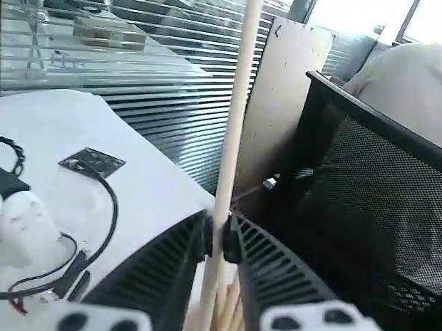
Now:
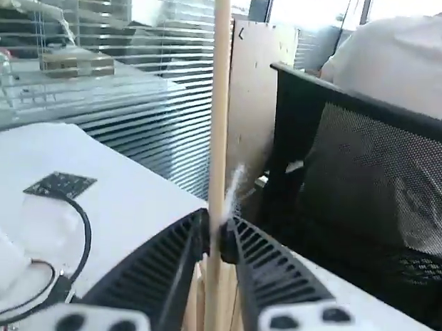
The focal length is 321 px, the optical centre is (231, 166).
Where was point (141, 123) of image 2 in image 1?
[160, 104]
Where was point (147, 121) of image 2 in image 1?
[166, 103]
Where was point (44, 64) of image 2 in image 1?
[79, 30]
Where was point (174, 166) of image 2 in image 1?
[185, 151]
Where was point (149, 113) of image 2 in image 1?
[169, 96]
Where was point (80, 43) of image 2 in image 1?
[113, 13]
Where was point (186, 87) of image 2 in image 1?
[210, 76]
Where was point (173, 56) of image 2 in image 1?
[202, 42]
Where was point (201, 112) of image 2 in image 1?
[221, 103]
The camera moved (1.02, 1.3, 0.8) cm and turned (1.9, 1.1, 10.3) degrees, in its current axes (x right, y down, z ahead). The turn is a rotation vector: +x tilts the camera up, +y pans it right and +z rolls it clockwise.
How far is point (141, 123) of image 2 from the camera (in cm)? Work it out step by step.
Same point in image 1: (160, 104)
Lens distortion: small
With the camera's turn undone = (160, 104) rotated by (-1.9, -1.1, -10.3) degrees = (145, 129)
Shift in y = 129 − 123 = 6 px, too small to triangulate
Estimated depth ≈ 92.9 cm
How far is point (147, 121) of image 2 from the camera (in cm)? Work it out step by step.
Same point in image 1: (166, 103)
Lens distortion: small
With the camera's turn undone = (166, 103) rotated by (-1.9, -1.1, -10.3) degrees = (151, 127)
Shift in y = 127 − 121 = 6 px, too small to triangulate
Estimated depth ≈ 94.1 cm
